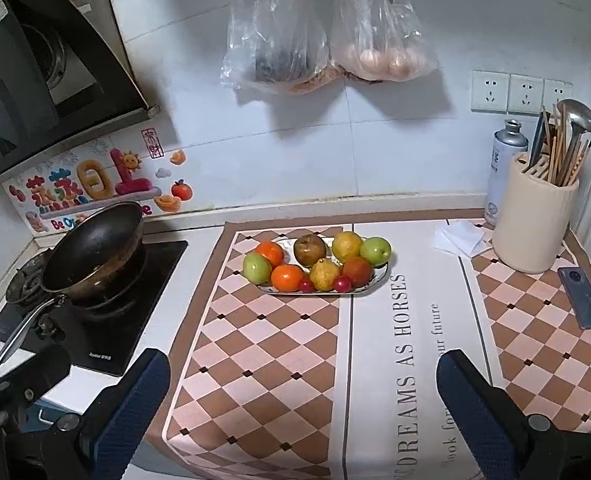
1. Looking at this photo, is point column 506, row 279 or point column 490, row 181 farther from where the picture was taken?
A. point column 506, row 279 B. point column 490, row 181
B
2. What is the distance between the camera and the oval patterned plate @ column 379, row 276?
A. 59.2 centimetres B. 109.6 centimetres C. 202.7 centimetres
A
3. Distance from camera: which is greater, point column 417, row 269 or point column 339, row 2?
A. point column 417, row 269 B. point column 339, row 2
A
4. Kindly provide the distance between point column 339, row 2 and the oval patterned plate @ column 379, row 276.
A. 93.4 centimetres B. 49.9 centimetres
B
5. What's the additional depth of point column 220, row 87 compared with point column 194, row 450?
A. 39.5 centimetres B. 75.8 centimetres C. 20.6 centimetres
C
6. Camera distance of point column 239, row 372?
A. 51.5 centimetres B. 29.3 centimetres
A
